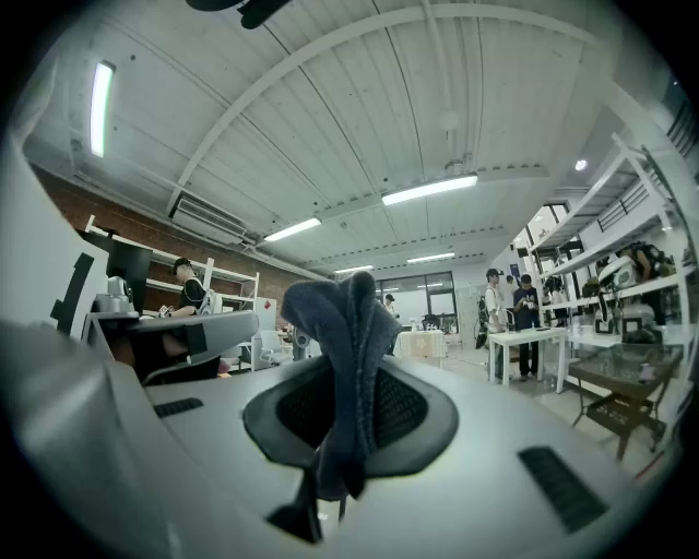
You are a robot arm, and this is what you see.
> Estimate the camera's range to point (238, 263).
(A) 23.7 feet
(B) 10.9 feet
B
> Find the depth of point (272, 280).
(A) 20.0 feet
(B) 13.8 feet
B
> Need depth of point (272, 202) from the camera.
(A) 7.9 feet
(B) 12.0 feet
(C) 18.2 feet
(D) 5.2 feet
A
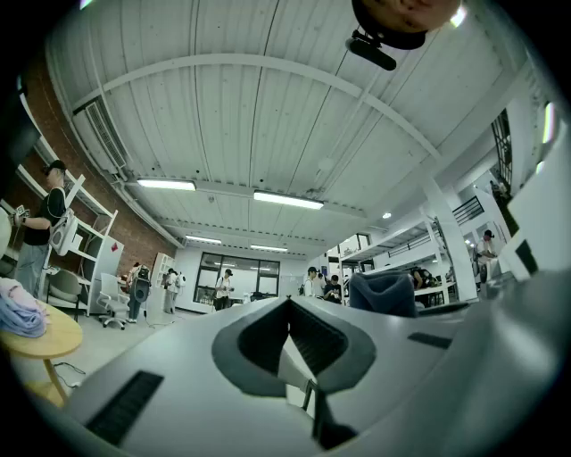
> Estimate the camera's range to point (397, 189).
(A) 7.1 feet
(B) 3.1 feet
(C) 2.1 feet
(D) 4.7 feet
A
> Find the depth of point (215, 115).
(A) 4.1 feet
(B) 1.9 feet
A
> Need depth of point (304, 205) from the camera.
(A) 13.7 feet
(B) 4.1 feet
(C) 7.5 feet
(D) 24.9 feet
C
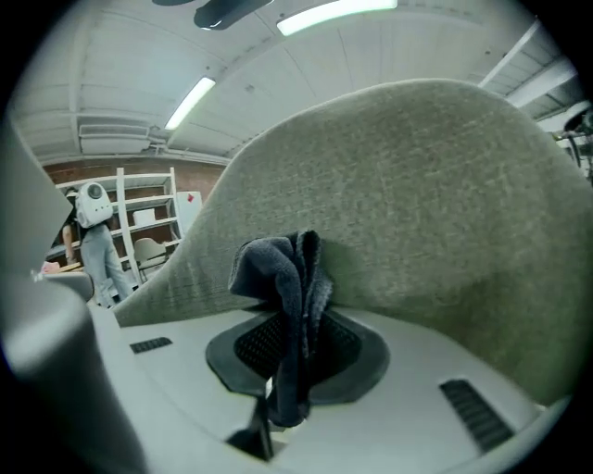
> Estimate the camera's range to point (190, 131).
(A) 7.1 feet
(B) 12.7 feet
A
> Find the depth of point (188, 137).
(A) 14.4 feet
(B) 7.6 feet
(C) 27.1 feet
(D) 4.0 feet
B
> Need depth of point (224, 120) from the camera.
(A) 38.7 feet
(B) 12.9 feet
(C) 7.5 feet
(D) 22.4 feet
C
